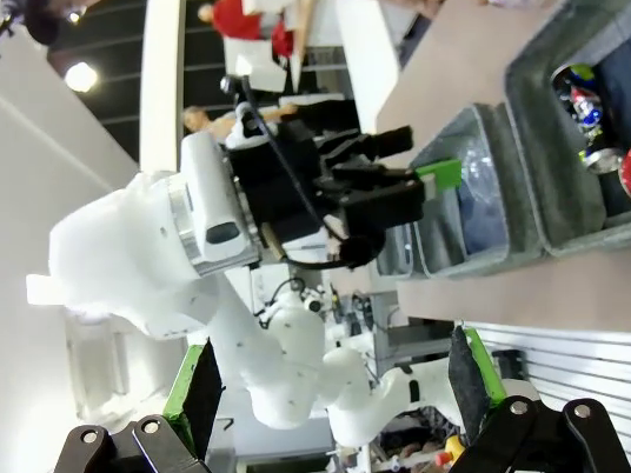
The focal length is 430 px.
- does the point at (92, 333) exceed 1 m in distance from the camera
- Yep
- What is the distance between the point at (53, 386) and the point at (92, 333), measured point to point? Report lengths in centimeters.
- About 75 cm
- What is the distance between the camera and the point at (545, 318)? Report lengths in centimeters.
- About 54 cm
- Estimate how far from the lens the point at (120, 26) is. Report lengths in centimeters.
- About 496 cm
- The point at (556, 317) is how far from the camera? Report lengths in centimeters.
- About 51 cm
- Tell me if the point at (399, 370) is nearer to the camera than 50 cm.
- Nope
